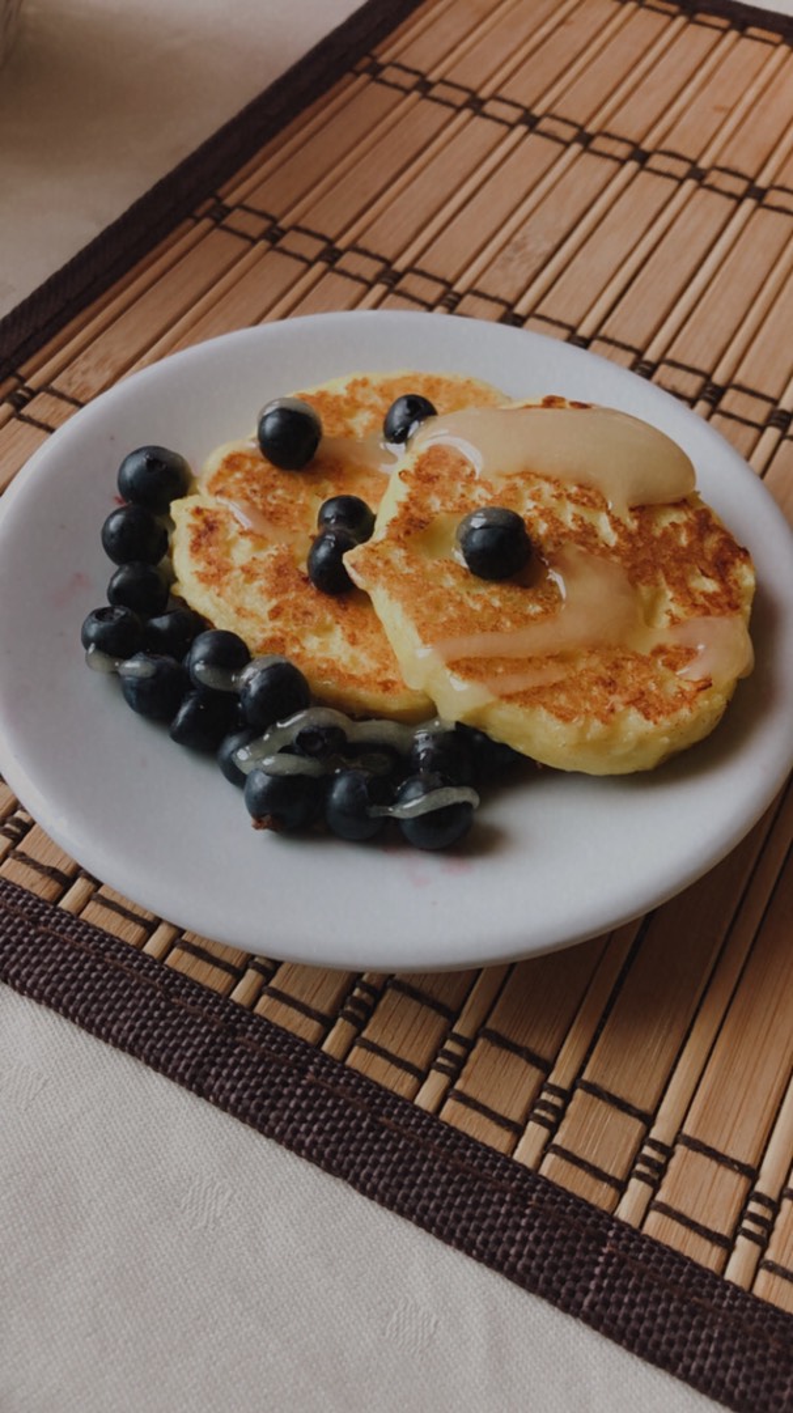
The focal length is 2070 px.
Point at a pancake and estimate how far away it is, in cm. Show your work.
Pixel: (579, 595)
Edges: (406, 459), (722, 711)
Size in the image = √((722 − 406)² + (711 − 459)²) = 404 px
Physical size ≈ 9.1 cm
Depth = focal length × physical size / size in the image = 2070 × 9.1 / 404 = 46.6 cm
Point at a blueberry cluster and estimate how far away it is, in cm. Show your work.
Pixel: (267, 692)
Edges: (102, 540), (450, 845)
Size in the image = √((450 − 102)² + (845 − 540)²) = 463 px
Physical size ≈ 10.1 cm
Depth = focal length × physical size / size in the image = 2070 × 10.1 / 463 = 45.2 cm
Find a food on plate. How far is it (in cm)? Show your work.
Pixel: (422, 599)
Edges: (88, 616), (750, 588)
Size in the image = √((750 − 88)² + (616 − 588)²) = 663 px
Physical size ≈ 14.9 cm
Depth = focal length × physical size / size in the image = 2070 × 14.9 / 663 = 46.5 cm
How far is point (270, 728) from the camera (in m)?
0.450
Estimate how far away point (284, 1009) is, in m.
0.449
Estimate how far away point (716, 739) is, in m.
0.461
